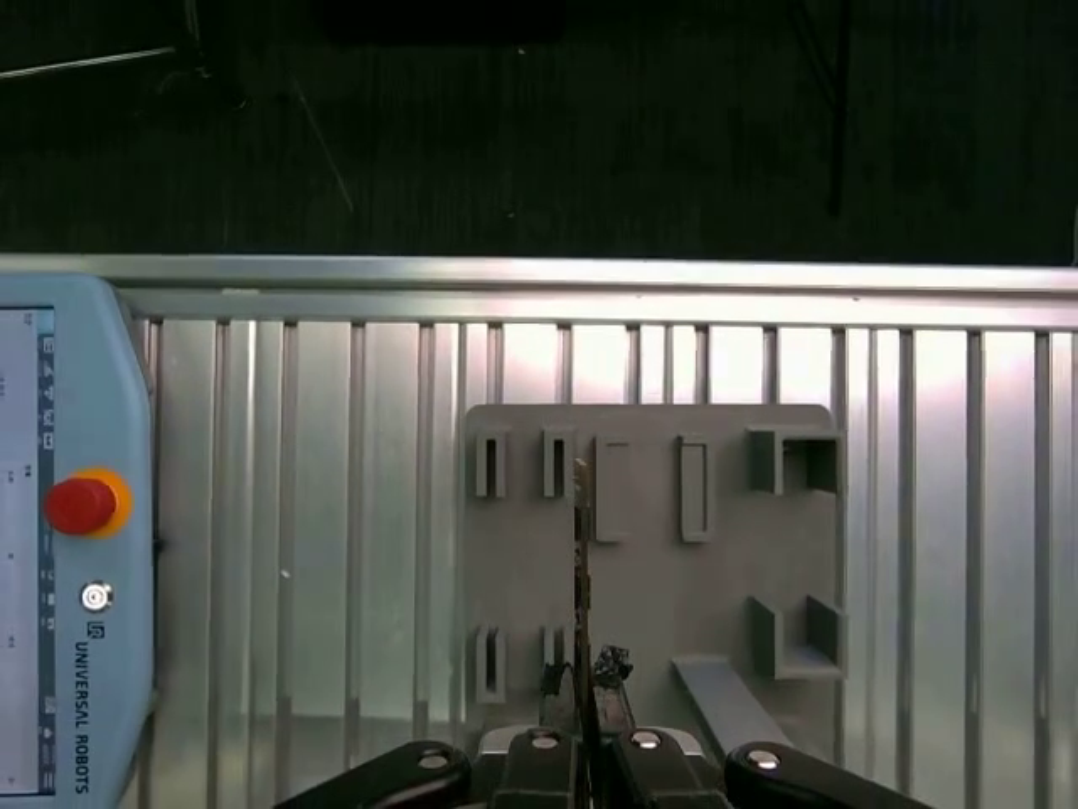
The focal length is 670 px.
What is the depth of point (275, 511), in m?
0.381
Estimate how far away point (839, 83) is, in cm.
110.5
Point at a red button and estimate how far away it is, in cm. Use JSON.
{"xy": [80, 504], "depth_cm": 33.0}
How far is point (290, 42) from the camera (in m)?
1.193
